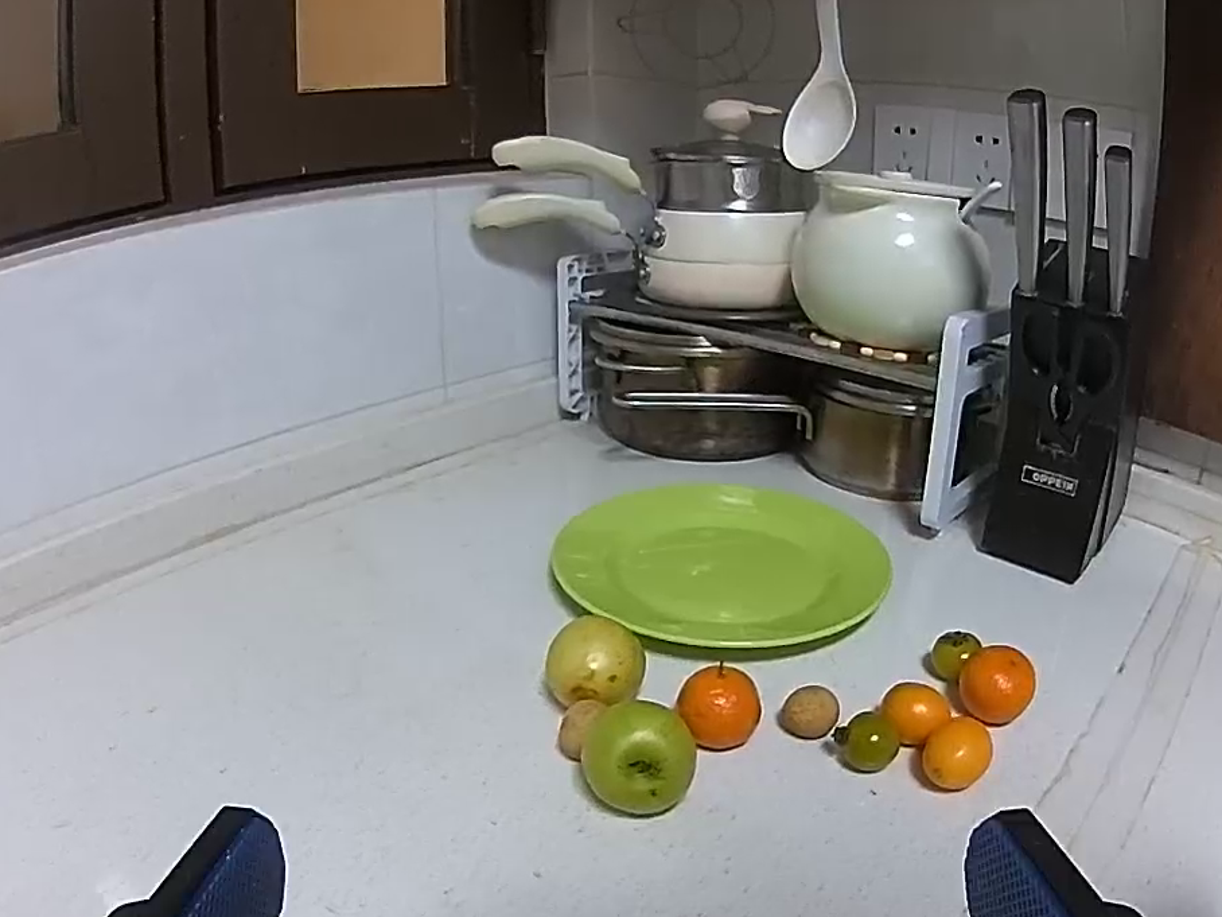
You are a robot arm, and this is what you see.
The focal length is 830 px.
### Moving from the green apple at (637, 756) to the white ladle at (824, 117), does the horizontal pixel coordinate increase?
yes

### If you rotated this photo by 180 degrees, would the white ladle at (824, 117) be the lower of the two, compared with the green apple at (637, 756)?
yes

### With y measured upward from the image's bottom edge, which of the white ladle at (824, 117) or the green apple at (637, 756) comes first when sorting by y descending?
the white ladle

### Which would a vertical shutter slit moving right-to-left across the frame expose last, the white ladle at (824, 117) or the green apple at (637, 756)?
the green apple

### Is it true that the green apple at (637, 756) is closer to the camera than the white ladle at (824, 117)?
yes

